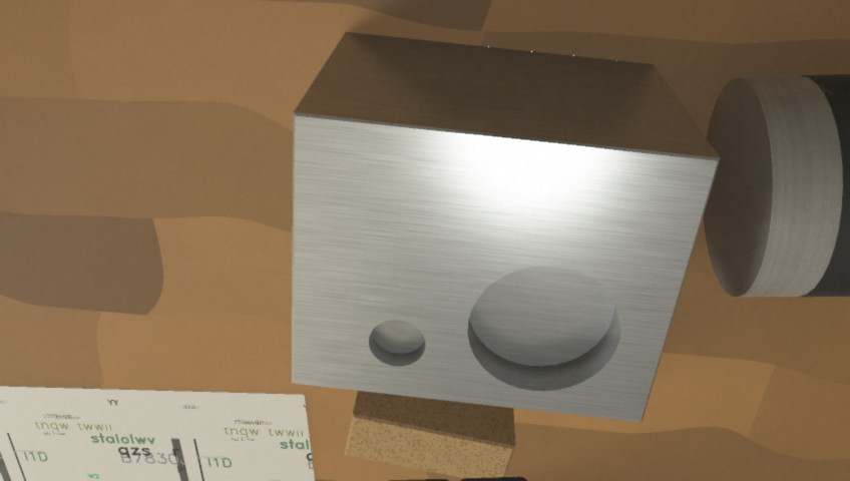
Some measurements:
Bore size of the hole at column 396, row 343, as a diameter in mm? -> About 13 millimeters
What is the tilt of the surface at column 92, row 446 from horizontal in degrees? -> About 0 degrees
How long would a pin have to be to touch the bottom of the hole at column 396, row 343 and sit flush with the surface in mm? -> About 5 millimeters
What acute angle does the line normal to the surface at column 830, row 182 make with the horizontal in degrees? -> About 62 degrees
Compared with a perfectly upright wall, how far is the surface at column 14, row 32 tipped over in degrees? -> About 90 degrees
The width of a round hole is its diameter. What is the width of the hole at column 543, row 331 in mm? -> About 35 millimeters
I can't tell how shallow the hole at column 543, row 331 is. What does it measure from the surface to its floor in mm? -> About 10 millimeters
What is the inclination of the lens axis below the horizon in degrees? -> About 61 degrees
